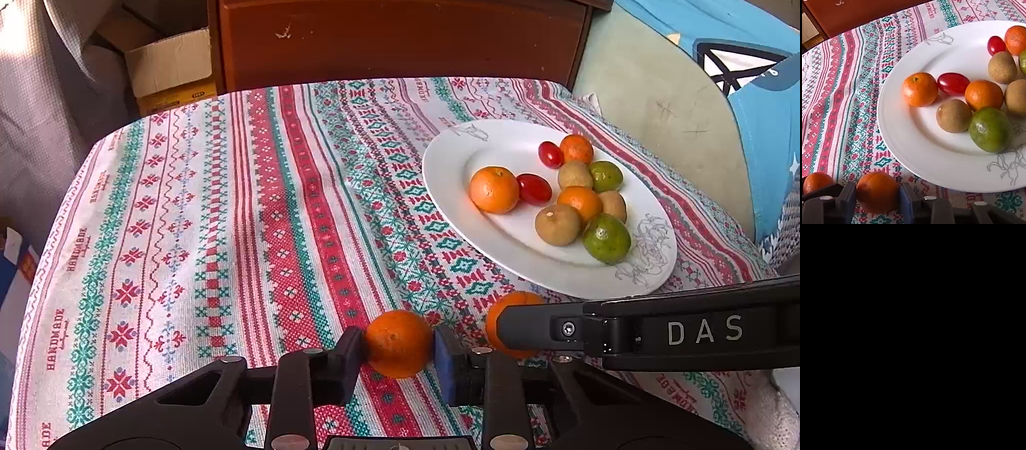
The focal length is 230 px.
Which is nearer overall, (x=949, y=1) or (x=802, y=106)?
(x=802, y=106)

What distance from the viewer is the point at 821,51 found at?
0.373 metres

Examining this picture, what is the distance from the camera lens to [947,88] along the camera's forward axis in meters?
0.202

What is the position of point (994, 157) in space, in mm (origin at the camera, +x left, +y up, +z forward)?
(-57, -30, 155)

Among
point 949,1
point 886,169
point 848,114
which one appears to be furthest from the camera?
point 949,1

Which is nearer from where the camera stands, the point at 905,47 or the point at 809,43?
the point at 905,47

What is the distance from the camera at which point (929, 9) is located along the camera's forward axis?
337 mm

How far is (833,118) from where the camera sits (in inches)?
10.10

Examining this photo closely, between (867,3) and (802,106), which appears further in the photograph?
(867,3)

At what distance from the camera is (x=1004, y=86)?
19.3cm

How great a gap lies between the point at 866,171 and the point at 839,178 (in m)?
0.029

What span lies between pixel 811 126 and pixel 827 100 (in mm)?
39

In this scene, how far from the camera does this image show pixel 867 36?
0.358m

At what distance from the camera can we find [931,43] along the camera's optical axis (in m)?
0.265

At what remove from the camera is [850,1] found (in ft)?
1.153

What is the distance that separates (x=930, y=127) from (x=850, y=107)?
0.107m

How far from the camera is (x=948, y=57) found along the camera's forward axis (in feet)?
0.821

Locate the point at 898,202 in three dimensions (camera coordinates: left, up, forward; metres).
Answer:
(0.009, -0.057, 0.139)

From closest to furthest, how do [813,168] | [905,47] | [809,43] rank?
[813,168] → [905,47] → [809,43]

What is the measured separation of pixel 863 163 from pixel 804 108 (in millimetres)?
154

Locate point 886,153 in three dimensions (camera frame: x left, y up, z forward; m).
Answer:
(0.023, -0.036, 0.199)

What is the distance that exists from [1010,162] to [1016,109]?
0.131 feet

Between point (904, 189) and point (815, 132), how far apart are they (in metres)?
0.177
